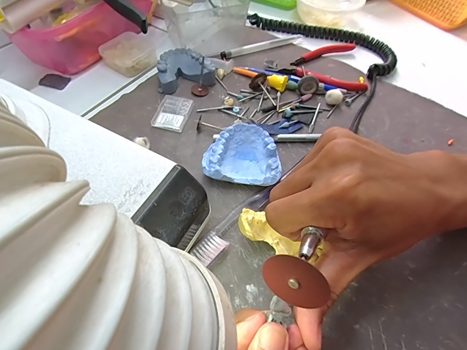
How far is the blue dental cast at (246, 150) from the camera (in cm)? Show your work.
Opposite edges: (201, 162), (280, 162)
Physical span parallel to the image plane ≈ 7.5 cm
Span in the image = 280 - 201 = 79 px
Focal length ≈ 270 px
Depth = focal length · physical span / span in the image = 270 · 7.5 / 79 = 25.6 cm
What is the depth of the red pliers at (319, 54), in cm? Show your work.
Opposite edges: (290, 63), (367, 87)
Physical span parallel to the image plane ≈ 10.3 cm
Span in the image = √((367 - 290)² + (87 - 63)²) = 81 px
Depth = focal length · physical span / span in the image = 270 · 10.3 / 81 = 34.3 cm
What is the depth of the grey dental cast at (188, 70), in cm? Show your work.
Opposite edges: (157, 69), (215, 69)
Physical span parallel to the image plane ≈ 7.0 cm
Span in the image = 215 - 157 = 58 px
Depth = focal length · physical span / span in the image = 270 · 7.0 / 58 = 32.6 cm
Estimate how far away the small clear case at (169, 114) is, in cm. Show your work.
Opposite edges: (180, 97), (165, 129)
Physical span parallel to the image plane ≈ 3.9 cm
Span in the image = √((180 - 165)² + (129 - 97)²) = 35 px
Depth = focal length · physical span / span in the image = 270 · 3.9 / 35 = 30.1 cm
